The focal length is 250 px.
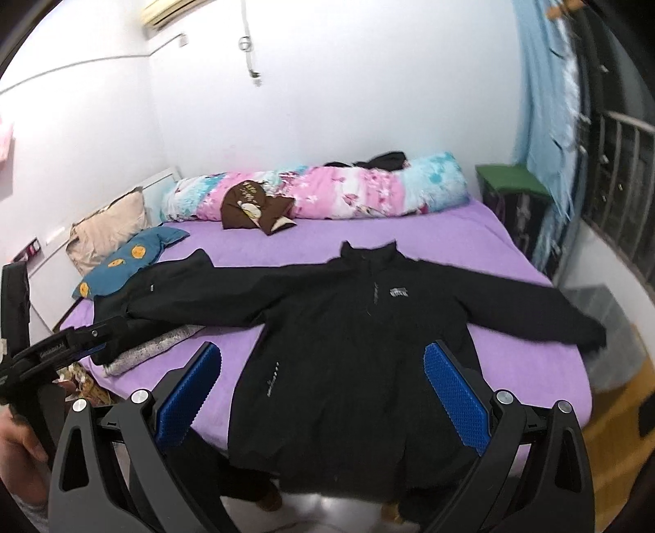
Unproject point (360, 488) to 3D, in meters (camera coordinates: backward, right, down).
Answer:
(-0.377, 0.076, 0.441)

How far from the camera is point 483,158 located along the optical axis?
1.208 meters

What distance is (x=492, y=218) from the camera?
3.086ft

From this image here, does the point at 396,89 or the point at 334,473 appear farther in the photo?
the point at 396,89

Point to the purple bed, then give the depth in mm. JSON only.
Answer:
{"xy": [450, 242], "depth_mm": 907}

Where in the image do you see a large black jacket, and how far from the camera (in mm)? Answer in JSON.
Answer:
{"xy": [348, 328], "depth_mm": 639}

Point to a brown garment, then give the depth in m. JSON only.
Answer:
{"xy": [254, 209], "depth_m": 1.246}

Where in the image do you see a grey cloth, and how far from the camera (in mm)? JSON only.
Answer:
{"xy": [156, 349], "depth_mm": 638}

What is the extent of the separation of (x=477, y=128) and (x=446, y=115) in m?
0.214

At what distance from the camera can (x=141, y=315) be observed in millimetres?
602

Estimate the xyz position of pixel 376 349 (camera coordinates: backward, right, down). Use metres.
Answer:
(-0.577, 0.127, 0.179)

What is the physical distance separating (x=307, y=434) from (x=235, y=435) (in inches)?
6.69

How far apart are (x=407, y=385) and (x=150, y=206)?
1.879 m

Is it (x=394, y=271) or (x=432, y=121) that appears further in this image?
(x=432, y=121)

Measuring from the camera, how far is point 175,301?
2.161 feet

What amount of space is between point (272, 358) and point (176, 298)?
13.79 inches

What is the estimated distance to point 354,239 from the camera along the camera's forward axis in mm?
1052

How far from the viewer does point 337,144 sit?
141.2 centimetres

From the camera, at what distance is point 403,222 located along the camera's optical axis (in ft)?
3.628

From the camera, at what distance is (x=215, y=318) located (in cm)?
68.1

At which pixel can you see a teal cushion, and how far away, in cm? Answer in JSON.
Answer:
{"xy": [127, 258], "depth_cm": 104.1}

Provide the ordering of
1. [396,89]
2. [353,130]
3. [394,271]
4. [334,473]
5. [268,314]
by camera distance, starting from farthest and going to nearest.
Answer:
[353,130]
[396,89]
[394,271]
[268,314]
[334,473]
